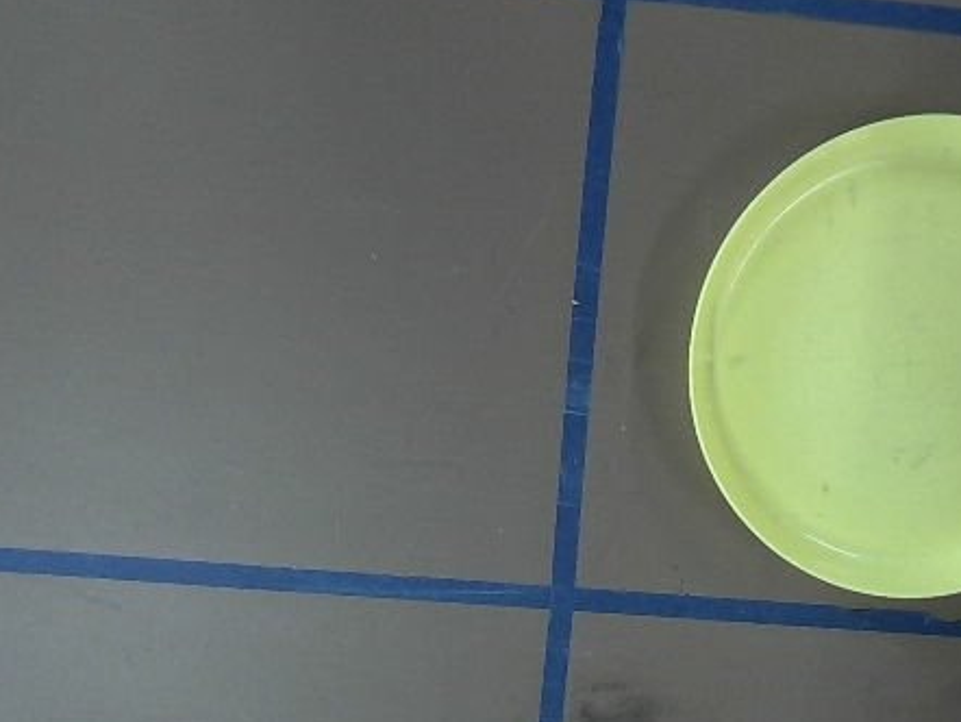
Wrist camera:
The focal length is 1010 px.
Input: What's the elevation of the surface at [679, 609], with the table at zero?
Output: Its height is 0.0 centimetres.
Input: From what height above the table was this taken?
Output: The camera is at 40.0 centimetres.
